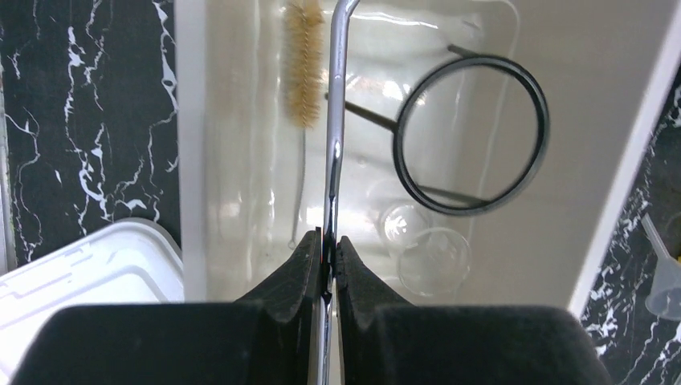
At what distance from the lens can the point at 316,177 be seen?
0.977 ft

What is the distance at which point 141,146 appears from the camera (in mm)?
280

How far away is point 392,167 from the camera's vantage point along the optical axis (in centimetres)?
30.4

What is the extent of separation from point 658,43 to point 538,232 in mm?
109

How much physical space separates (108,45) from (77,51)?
0.023m

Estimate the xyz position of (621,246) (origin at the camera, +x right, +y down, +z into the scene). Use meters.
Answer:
(0.301, 0.053, 0.358)

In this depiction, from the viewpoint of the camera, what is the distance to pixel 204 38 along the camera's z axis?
0.131 m

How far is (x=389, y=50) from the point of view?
272mm

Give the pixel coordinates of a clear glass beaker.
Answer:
[434, 257]

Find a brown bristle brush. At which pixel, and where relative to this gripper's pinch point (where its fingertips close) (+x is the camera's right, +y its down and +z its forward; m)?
(303, 64), offset (-0.020, -0.116, 0.111)

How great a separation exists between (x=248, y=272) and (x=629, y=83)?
28.2 cm

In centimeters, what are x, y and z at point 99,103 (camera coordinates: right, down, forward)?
(-18.2, -7.2, 26.6)

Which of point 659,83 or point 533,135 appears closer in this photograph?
point 659,83

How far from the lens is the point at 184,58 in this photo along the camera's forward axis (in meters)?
0.132

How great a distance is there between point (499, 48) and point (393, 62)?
7.8 centimetres

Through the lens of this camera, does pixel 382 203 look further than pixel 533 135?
Yes

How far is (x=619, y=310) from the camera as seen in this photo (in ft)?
1.263

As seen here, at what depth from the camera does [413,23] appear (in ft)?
0.877

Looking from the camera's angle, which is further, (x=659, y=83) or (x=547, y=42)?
(x=547, y=42)
